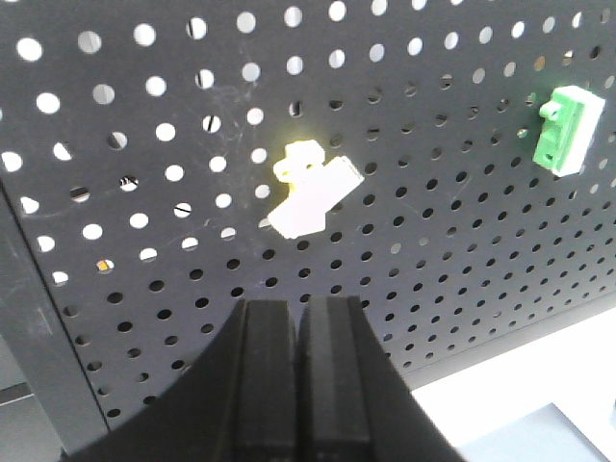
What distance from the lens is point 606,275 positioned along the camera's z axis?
32.2 centimetres

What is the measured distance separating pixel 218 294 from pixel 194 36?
0.108 meters

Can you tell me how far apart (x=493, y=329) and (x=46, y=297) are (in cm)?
25.8

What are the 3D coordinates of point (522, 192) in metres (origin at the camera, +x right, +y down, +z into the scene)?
(0.116, -0.009, 0.245)

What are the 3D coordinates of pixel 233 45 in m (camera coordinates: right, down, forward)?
(-0.021, -0.054, 0.157)

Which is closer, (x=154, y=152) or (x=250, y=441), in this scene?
(x=250, y=441)

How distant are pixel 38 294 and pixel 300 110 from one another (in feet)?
0.390

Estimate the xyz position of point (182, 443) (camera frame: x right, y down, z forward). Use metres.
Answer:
(-0.015, 0.031, 0.062)

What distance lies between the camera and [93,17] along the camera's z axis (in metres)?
0.139

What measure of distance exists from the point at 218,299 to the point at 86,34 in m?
0.117

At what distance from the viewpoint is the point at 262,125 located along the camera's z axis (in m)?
0.175

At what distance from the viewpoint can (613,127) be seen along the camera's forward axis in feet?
0.818

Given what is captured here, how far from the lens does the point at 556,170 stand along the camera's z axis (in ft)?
0.721

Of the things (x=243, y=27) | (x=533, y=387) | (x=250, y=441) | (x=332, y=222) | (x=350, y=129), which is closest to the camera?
(x=250, y=441)

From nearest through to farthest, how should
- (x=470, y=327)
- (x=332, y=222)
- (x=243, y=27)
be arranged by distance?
(x=243, y=27), (x=332, y=222), (x=470, y=327)

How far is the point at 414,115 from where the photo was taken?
0.196 meters

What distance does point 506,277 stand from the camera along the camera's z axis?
281mm

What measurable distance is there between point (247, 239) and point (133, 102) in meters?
0.072

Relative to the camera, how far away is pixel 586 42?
0.701ft

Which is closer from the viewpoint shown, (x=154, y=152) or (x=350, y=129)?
(x=154, y=152)

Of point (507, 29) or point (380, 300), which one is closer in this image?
point (507, 29)

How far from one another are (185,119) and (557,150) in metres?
0.165

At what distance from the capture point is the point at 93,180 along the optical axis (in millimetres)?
162
